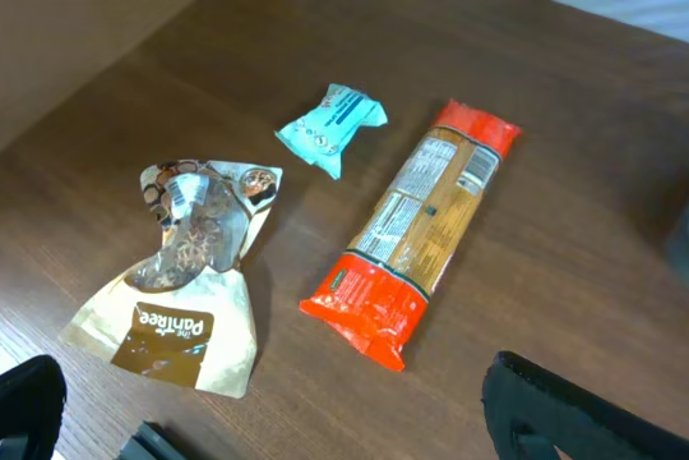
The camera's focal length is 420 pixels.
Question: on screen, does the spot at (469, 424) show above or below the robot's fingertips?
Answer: The spot at (469, 424) appears below the robot's fingertips in the picture.

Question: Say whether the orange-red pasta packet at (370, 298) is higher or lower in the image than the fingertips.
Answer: The orange-red pasta packet at (370, 298) is higher in the image.

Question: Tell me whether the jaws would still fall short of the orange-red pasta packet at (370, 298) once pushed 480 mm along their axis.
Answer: no

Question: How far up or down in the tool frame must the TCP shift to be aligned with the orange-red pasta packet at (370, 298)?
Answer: You'd move 13.2 cm down.

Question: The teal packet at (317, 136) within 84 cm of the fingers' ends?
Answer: yes

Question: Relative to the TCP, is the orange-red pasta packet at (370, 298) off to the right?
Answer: yes

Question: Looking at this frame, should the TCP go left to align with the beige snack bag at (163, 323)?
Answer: yes

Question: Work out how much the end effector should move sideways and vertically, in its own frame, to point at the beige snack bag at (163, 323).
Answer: Move the gripper 10.2 cm left and 15.0 cm down.

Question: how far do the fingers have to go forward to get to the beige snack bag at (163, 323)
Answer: Around 20.5 cm forward.

